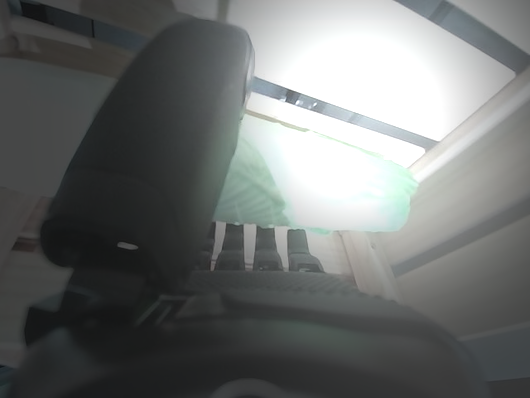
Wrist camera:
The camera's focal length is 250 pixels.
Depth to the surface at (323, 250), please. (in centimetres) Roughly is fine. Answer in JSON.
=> {"result_cm": 29}
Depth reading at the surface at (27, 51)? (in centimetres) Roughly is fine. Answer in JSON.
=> {"result_cm": 15}
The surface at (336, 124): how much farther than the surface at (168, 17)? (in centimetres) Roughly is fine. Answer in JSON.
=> {"result_cm": 6}
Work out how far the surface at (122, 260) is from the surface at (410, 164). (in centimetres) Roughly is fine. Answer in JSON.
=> {"result_cm": 26}
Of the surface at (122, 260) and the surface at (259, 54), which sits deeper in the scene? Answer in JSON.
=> {"result": "surface at (259, 54)"}
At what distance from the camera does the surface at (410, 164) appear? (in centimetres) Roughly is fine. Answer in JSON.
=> {"result_cm": 23}
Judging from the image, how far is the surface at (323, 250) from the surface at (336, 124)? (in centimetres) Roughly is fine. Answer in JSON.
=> {"result_cm": 15}
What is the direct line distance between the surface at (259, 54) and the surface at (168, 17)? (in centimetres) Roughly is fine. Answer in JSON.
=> {"result_cm": 6}
